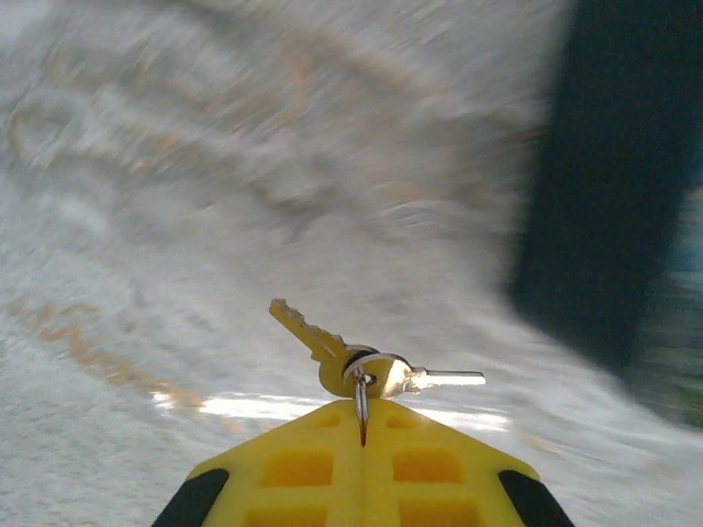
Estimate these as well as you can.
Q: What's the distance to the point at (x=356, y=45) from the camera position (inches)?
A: 5.6 inches
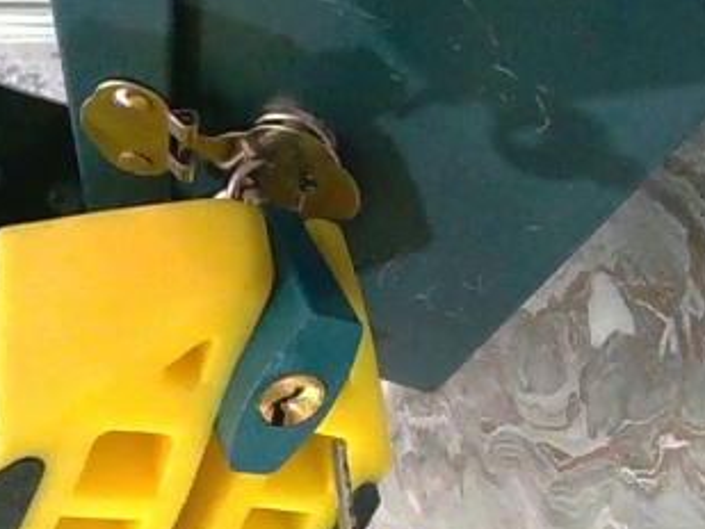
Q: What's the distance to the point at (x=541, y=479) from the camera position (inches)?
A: 10.1 inches
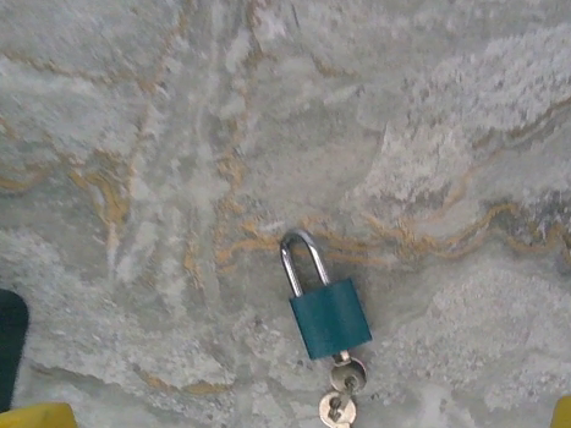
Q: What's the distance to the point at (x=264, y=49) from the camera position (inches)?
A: 7.6 inches
